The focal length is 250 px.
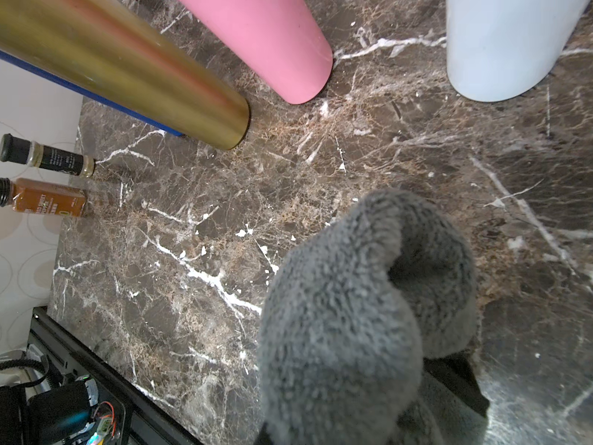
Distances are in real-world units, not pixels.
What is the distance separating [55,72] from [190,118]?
8.8cm

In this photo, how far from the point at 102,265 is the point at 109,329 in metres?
0.097

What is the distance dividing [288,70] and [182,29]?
280 mm

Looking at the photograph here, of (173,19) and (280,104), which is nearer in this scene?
(280,104)

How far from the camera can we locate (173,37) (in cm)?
39.0

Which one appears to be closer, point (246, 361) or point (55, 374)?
point (246, 361)

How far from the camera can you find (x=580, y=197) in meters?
0.136

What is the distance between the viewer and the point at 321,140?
23.4 cm

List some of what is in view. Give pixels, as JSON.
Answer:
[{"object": "grey cloth", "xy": [344, 308]}]

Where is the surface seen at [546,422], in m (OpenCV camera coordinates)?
(0.147, 0.110, 0.136)

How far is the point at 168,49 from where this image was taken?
0.679ft

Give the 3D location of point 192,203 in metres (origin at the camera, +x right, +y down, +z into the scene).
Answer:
(-0.131, -0.023, 0.328)

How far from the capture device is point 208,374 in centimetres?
28.5

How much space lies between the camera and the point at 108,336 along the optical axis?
1.332 ft

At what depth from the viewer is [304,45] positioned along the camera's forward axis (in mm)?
197

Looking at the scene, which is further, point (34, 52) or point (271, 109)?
point (271, 109)

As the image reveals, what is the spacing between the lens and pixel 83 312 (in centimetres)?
45.7

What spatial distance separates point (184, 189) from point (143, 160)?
0.117 m
